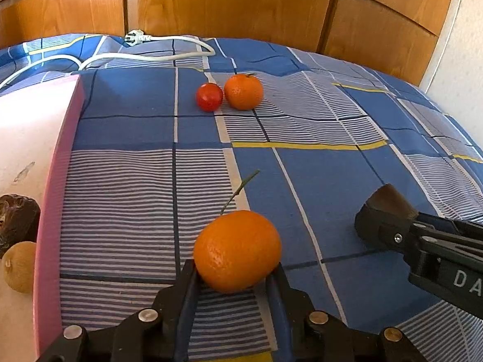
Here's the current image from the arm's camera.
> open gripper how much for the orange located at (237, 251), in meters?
roughly 0.04 meters
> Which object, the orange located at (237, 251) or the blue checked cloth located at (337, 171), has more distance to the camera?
the blue checked cloth
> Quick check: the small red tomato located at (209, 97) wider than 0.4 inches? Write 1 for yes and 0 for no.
1
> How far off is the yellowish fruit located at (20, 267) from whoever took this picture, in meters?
roughly 0.08 meters
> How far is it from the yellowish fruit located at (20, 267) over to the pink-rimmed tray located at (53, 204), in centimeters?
roughly 4 centimeters
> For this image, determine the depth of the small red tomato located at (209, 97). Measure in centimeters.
roughly 21 centimeters
